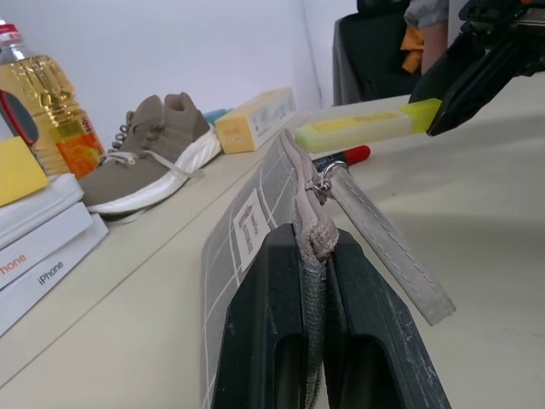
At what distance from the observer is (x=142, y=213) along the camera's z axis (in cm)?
41.5

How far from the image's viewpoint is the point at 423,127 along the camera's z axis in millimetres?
237

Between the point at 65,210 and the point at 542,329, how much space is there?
37.5 cm

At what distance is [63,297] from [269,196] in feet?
0.777

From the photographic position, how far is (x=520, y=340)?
14.5 cm

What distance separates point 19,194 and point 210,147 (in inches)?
11.12

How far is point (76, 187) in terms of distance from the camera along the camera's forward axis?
0.346m

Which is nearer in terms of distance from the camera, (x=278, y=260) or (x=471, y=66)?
(x=278, y=260)

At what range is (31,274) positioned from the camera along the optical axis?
0.960 ft

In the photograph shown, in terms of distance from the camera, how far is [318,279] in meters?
0.072

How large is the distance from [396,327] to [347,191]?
0.152ft

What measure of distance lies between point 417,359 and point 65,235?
1.146 ft

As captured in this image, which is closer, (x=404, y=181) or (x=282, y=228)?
(x=282, y=228)

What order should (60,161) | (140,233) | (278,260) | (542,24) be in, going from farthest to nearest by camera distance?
(60,161), (140,233), (542,24), (278,260)

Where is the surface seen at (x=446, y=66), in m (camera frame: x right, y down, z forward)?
(0.129, -0.103, 0.244)

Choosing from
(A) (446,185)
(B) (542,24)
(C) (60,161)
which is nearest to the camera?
(B) (542,24)

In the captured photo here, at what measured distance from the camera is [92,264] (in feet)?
1.079

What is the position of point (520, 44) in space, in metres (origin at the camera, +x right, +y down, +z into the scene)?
(0.160, -0.104, 0.213)

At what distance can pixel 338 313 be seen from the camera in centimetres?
6.3

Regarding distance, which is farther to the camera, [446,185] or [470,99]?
[446,185]

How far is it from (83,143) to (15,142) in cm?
24.0

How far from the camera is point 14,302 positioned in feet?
0.901

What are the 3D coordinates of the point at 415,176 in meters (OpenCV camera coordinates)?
(0.133, -0.028, 0.310)
